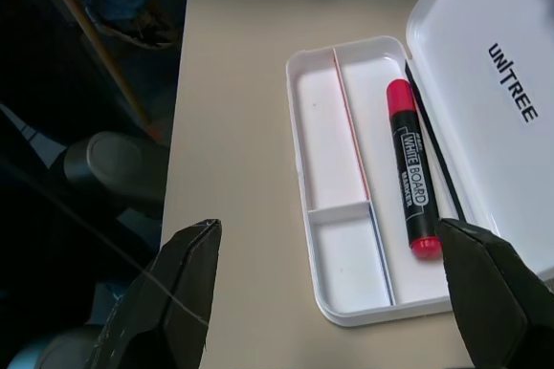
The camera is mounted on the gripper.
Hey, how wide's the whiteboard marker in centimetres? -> 1.6 centimeters
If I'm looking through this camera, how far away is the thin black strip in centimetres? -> 23.3 centimeters
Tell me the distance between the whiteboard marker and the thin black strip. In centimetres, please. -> 3.4 centimeters
